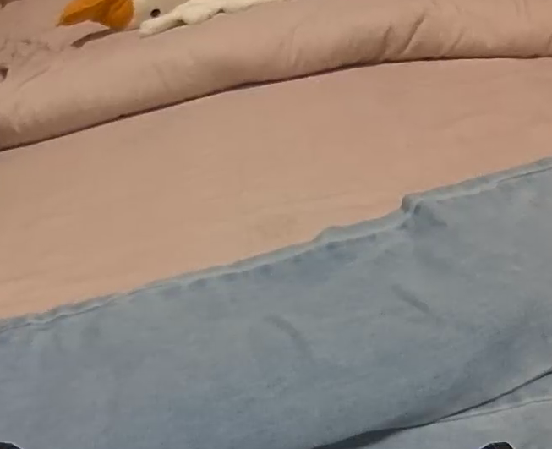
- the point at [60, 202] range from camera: 49.5 centimetres
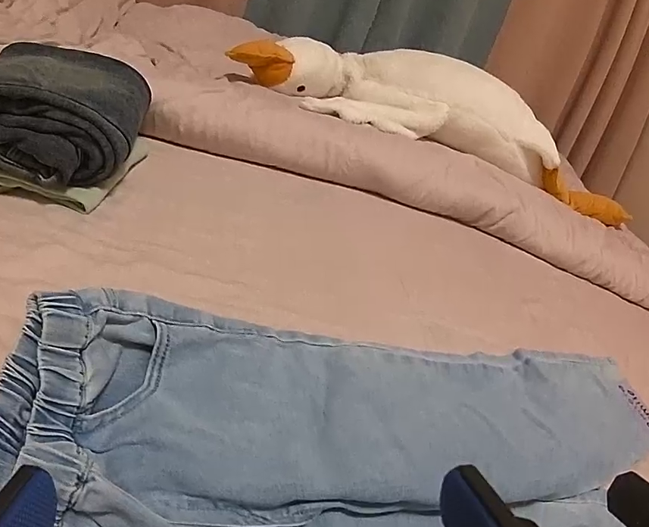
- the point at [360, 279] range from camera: 48.8 centimetres
